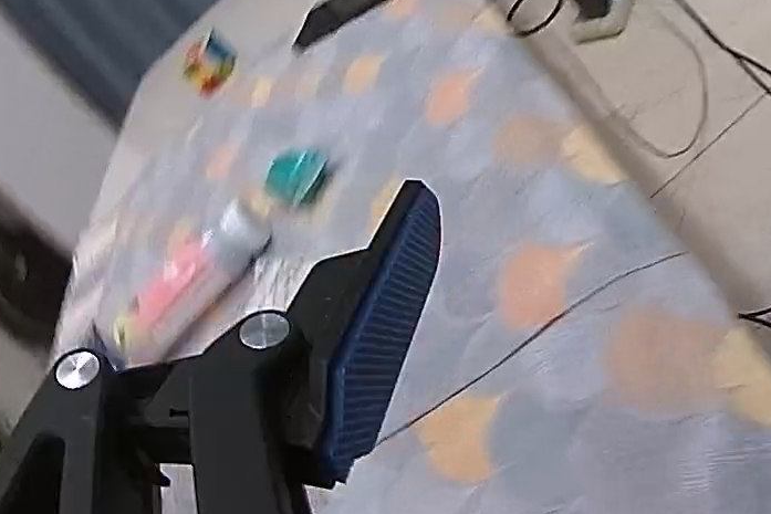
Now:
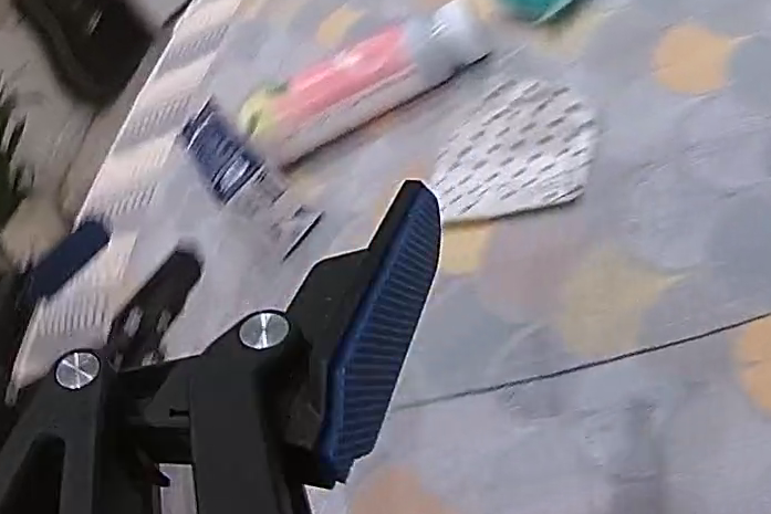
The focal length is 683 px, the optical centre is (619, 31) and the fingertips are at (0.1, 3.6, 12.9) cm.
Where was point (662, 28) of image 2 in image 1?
[379, 186]
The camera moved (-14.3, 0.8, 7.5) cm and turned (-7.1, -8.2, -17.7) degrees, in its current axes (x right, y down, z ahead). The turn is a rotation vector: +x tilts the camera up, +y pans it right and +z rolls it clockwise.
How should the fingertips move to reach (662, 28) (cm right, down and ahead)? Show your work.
Same point in image 1: (379, 186)
Lens distortion: too large to triangulate
Depth ≈ 39.0 cm
Right of the camera = (x - centre x) × depth / focal length = (662 - 619) × 39.0 / 683 = 2.5 cm
Down from the camera = (y - centre y) × depth / focal length = (28 - 31) × 39.0 / 683 = -0.2 cm
Offset = (right, down, depth) - fingertips = (2.5, -0.2, 39.0) - (0.1, 3.6, 12.9) = (2.4, -3.8, 26.1) cm
Between the fingers? no
